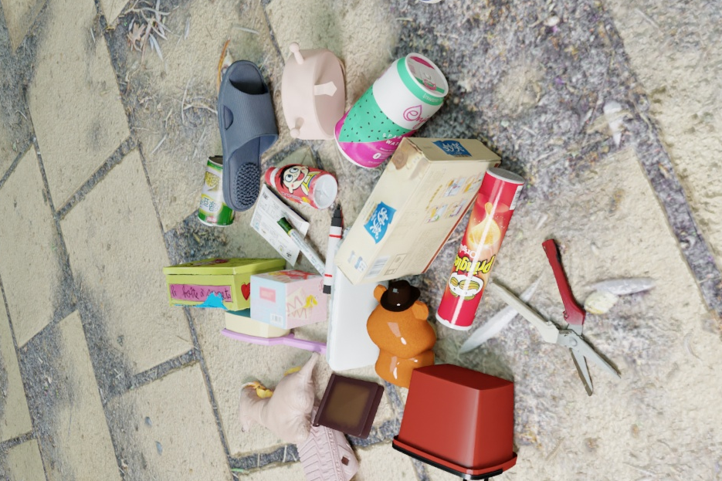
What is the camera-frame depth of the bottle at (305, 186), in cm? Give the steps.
Edges: (265, 172), (337, 194)
Physical size across the line of sight ≈ 12.4 cm
Size in pixels = √((337 - 265)² + (194 - 172)²) = 75 px
Focal length ≈ 710 px
Distance from the camera = focal length × physical size / size in pixels = 710 × 12.4 / 75 = 117.4 cm
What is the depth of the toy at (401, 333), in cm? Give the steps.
Edges: (387, 286), (408, 387)
Physical size across the line of sight ≈ 14.9 cm
Size in pixels = √((408 - 387)² + (387 - 286)²) = 103 px
Distance from the camera = focal length × physical size / size in pixels = 710 × 14.9 / 103 = 102.7 cm
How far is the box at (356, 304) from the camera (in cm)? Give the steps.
Edges: (335, 252), (328, 365)
Physical size across the line of sight ≈ 17.3 cm
Size in pixels = √((335 - 328)² + (365 - 252)²) = 113 px
Distance from the camera = focal length × physical size / size in pixels = 710 × 17.3 / 113 = 108.7 cm
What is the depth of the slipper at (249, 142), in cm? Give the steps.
Edges: (240, 60), (249, 208)
Physical size across the line of sight ≈ 25.5 cm
Size in pixels = √((249 - 240)² + (208 - 60)²) = 148 px
Distance from the camera = focal length × physical size / size in pixels = 710 × 25.5 / 148 = 122.3 cm
